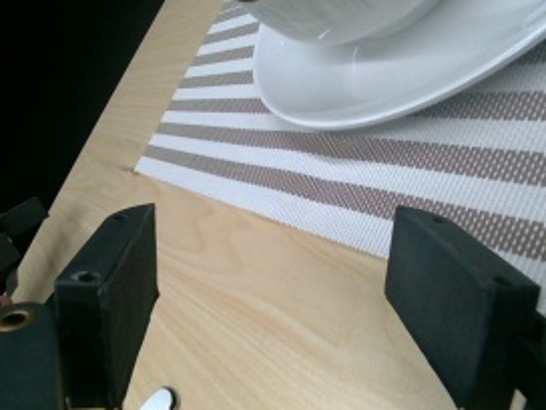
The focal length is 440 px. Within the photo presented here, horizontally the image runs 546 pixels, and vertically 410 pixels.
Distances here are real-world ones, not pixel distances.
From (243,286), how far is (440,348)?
0.14 metres

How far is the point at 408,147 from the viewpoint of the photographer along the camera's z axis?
179 mm

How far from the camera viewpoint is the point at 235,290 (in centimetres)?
21.4

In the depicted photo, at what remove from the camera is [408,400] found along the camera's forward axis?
0.455 ft

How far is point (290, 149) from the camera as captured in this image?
23.0cm

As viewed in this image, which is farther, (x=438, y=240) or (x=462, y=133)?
(x=462, y=133)

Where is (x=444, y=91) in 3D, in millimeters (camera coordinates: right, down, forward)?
(58, -39, 155)

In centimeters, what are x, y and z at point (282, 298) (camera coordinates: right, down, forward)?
(0.3, 4.1, 19.2)

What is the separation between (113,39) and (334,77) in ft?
3.27

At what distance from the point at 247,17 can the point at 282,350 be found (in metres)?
0.26

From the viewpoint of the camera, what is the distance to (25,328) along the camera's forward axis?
61mm

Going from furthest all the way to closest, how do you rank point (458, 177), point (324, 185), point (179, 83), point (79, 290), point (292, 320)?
point (179, 83), point (324, 185), point (292, 320), point (458, 177), point (79, 290)

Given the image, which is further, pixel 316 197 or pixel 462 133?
pixel 316 197

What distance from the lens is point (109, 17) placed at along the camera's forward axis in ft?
3.38

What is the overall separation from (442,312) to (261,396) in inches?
4.54

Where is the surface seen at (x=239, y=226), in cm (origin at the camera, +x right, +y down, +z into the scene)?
(-1.8, 1.1, 23.3)

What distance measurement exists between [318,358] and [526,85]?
0.395ft

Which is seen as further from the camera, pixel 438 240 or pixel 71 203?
pixel 71 203

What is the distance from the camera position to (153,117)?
390 millimetres

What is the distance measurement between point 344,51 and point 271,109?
4.7 cm

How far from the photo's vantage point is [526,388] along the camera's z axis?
0.07 meters

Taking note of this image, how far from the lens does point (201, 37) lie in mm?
388

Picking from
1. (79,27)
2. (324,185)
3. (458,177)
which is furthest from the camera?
(79,27)
